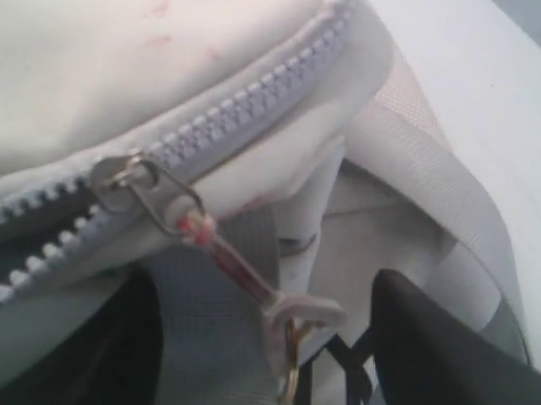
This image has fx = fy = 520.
**Question:** What's the depth of the surface at (200,145) in this frame (inches)? Tell me briefly.
**Answer:** Somewhere near 3.4 inches.

**Question:** Depth estimate for the surface at (210,395), please. In inches, please. Tell me briefly.
**Answer:** It's 4.5 inches away.

**Question:** Estimate the real-world distance between the surface at (200,145) and the surface at (528,50). In inches, please. Tell me briefly.
**Answer:** It's about 11.0 inches.

**Question:** What's the depth of the surface at (81,300) in this frame (inches)? Tell me briefly.
**Answer:** About 3.6 inches from the camera.

**Question:** How far back is the surface at (479,109) relative to the surface at (104,311), as seen by the camera (inches)? Tell me briefly.
**Answer:** Approximately 6.8 inches.

